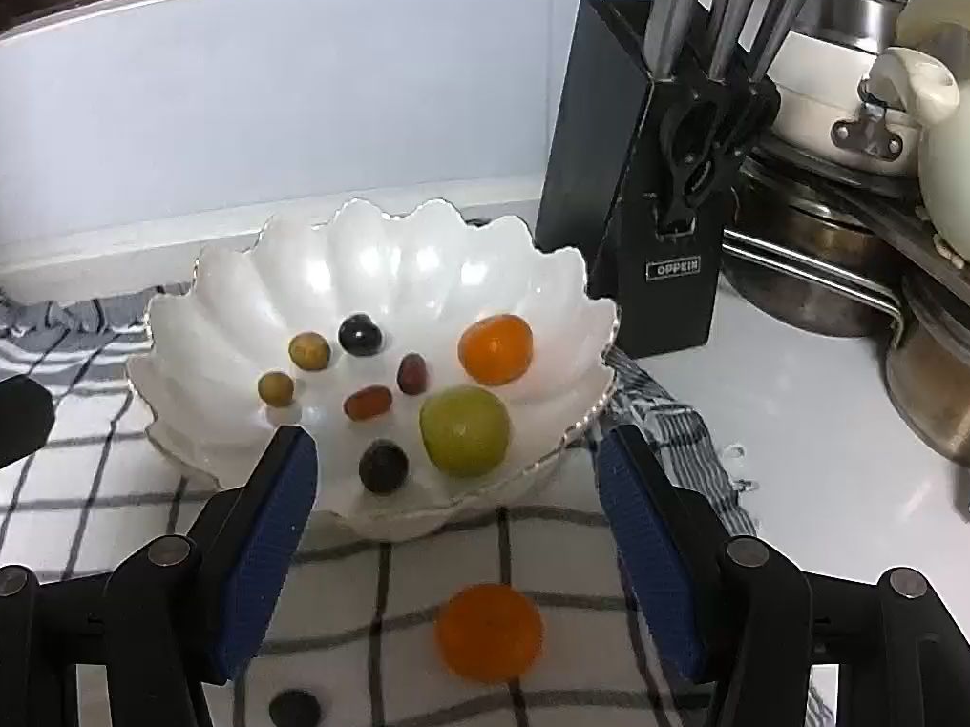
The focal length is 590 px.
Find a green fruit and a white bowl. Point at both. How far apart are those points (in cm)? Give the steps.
Green fruit: pixel (467, 427), depth ≈ 28.3 cm
White bowl: pixel (425, 272), depth ≈ 43.8 cm
Gap in the image plane ≈ 8.3 cm
Depth gap = 43.8 - 28.3 = 15.5 cm
Straight-line distance = √(gap in the image plane² + depth gap²) = √(8.3² + 15.5²) = 17.6 cm
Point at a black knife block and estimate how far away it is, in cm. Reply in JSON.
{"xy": [610, 174], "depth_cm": 34.4}
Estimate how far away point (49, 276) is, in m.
0.448
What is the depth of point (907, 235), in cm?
28.6
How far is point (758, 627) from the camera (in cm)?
5.8
